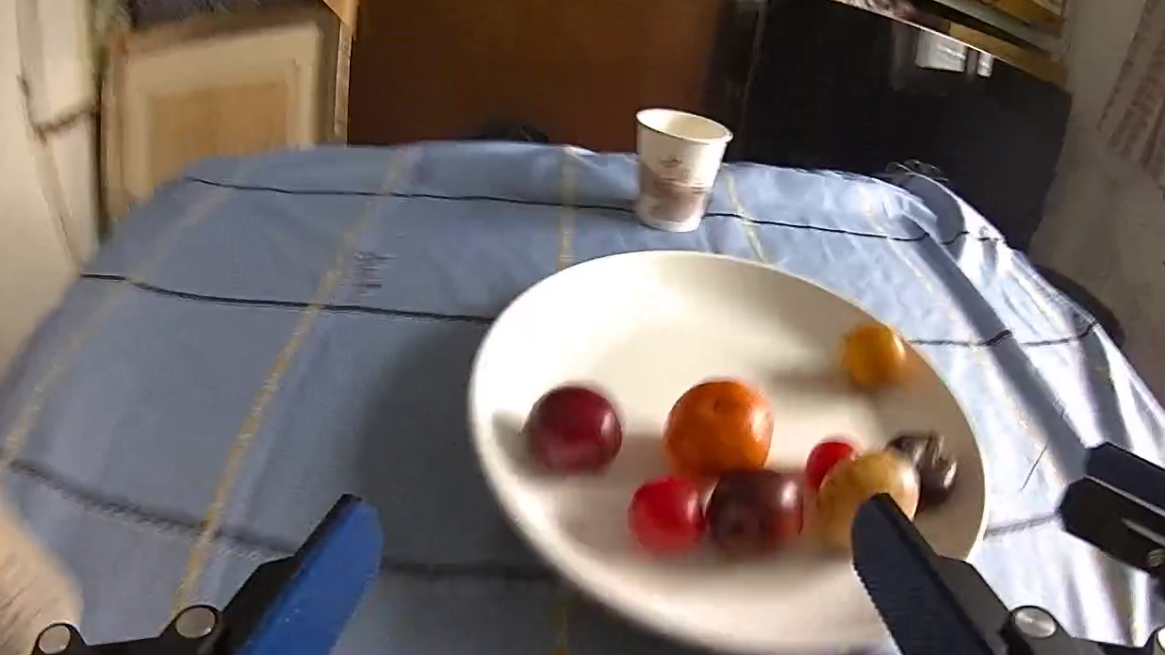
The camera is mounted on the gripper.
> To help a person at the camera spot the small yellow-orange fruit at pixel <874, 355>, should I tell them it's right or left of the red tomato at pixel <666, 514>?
Right.
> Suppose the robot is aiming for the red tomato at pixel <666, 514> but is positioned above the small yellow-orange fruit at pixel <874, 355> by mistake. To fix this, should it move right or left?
Left.
